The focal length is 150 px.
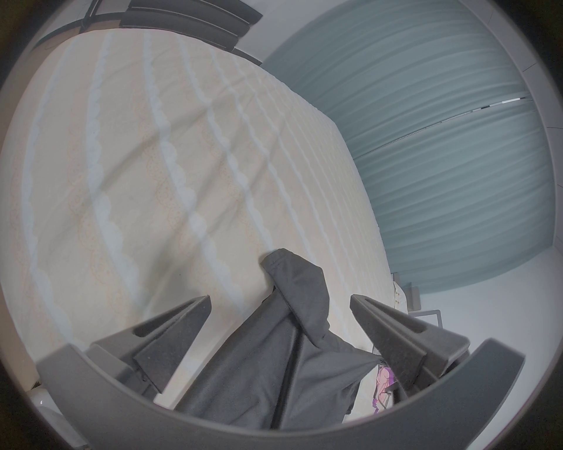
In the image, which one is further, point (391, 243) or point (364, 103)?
point (391, 243)

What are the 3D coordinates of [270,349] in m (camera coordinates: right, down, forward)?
(-0.012, 0.143, 0.143)

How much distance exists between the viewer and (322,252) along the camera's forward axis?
0.30 m

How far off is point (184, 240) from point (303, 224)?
0.639ft

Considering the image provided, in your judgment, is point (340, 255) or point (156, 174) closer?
point (156, 174)

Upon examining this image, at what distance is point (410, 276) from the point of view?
1362 millimetres

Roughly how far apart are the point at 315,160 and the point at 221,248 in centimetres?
36.8

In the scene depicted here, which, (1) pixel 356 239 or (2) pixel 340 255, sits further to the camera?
(1) pixel 356 239

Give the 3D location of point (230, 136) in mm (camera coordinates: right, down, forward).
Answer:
(-73, -128, 195)

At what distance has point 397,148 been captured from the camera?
102.8cm

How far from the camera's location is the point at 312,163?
379 mm

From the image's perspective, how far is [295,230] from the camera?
0.25 metres

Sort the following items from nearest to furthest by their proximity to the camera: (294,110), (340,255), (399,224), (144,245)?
(144,245) → (340,255) → (294,110) → (399,224)

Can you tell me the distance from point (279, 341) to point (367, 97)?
67.17 inches

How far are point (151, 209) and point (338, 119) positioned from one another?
162.2cm

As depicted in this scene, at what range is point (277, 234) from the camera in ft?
0.71

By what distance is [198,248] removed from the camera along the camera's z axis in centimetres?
13.2

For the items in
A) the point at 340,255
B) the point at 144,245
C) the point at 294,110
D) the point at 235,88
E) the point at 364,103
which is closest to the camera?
the point at 144,245

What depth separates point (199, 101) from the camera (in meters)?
0.17

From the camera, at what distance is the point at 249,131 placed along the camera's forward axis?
22.9cm

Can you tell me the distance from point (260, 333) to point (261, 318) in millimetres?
17

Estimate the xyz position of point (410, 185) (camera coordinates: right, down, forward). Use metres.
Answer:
(1.153, -0.351, 1.080)

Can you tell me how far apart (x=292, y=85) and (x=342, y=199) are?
5.409ft
